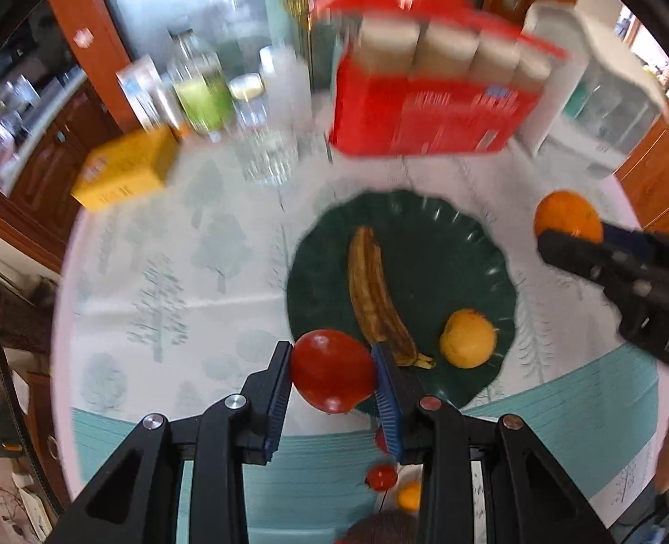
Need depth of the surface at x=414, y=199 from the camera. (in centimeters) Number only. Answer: 30.3
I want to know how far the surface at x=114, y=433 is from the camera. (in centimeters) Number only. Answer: 21.8
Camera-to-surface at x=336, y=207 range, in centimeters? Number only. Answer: 29.3
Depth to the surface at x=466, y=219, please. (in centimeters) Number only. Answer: 29.4
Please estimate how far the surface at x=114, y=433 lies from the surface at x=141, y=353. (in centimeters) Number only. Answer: 11.9
